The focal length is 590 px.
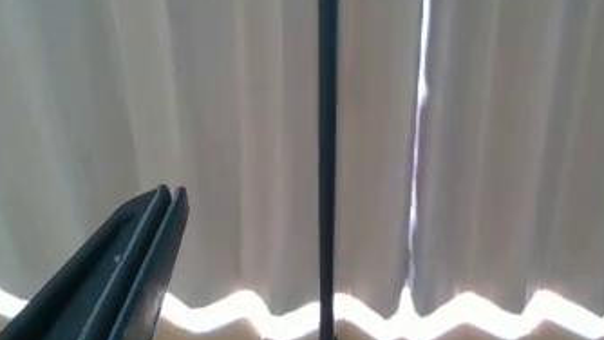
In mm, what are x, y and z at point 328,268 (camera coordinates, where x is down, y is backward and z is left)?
(141, -826, -38)

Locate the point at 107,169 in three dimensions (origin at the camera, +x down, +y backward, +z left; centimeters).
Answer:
(0.2, -108.9, 34.5)

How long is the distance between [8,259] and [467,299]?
908 mm

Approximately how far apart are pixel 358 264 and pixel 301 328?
6.53 inches

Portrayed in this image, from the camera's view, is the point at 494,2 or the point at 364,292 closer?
the point at 494,2

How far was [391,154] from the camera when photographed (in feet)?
3.327

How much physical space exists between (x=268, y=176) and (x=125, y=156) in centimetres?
25.7

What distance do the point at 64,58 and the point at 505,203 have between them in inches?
30.94

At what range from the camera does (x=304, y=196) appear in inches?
41.49

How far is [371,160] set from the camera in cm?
103.4

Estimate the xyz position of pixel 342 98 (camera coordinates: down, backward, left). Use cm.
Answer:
(-11.8, -100.2, -7.0)

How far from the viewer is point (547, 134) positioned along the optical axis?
96.8 centimetres

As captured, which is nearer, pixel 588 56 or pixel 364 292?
pixel 588 56

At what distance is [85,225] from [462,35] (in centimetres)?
75.6

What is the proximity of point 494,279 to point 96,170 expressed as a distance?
30.24 inches

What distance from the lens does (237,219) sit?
3.659 feet

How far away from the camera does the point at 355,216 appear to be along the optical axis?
108.7 centimetres

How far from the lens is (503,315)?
1118mm

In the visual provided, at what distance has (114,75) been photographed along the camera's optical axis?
1019 millimetres

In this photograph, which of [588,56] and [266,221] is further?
[266,221]

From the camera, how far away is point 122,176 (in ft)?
3.592
